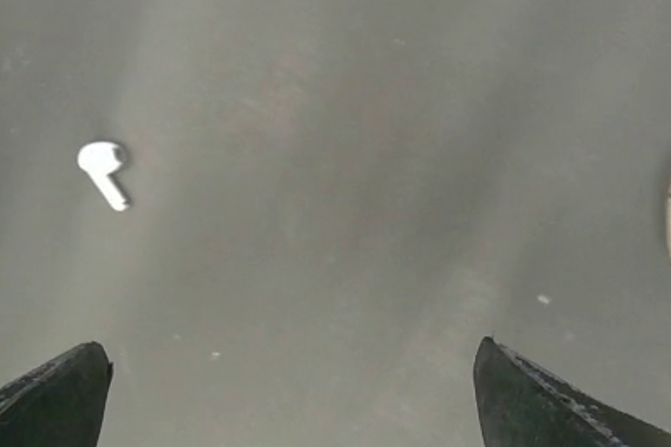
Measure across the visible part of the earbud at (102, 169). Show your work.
Actual span ≈ 2.6 cm
Opposite edges: (100, 141), (104, 197)
Span in the image = √((104 - 100)² + (197 - 141)²) = 56 px
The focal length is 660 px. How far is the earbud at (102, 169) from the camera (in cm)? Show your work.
Depth = focal length × actual span / span in the image = 660 × 2.6 / 56 = 30.6 cm
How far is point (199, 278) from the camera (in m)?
0.293
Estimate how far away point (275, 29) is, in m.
0.262
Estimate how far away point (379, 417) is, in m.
0.269
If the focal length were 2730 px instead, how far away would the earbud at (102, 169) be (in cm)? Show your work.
Depth = focal length × actual span / span in the image = 2730 × 2.6 / 56 = 126.8 cm
